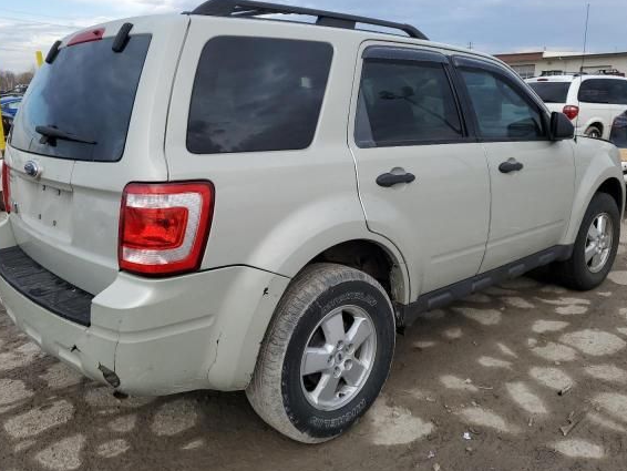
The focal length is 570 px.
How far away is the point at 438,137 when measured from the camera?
3.05 m

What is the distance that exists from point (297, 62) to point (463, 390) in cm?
196

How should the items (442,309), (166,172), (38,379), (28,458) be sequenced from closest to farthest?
(166,172) < (28,458) < (38,379) < (442,309)

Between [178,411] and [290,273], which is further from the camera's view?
[178,411]

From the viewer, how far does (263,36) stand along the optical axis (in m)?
2.36

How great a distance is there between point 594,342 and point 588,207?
111 cm

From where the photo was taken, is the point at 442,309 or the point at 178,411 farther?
the point at 442,309

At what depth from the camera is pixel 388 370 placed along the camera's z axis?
2866 mm

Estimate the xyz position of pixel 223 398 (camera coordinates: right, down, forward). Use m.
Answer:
(-0.49, 0.88, 3.08)

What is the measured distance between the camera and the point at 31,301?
8.07 feet

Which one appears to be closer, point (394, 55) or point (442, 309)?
point (394, 55)

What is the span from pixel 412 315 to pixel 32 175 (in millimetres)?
1962

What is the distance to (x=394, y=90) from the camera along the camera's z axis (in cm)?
289

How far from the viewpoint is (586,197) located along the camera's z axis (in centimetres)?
413

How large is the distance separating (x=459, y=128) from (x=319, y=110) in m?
1.05

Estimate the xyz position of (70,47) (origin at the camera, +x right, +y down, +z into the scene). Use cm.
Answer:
(-114, -89, 270)

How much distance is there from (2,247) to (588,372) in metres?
3.35

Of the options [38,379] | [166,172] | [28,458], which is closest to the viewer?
[166,172]

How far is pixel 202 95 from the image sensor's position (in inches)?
84.9

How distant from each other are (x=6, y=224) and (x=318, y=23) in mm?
1943

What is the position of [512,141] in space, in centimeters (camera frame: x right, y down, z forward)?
(124, -59, 352)

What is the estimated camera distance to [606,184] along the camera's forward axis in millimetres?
4503

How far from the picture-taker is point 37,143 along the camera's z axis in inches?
103
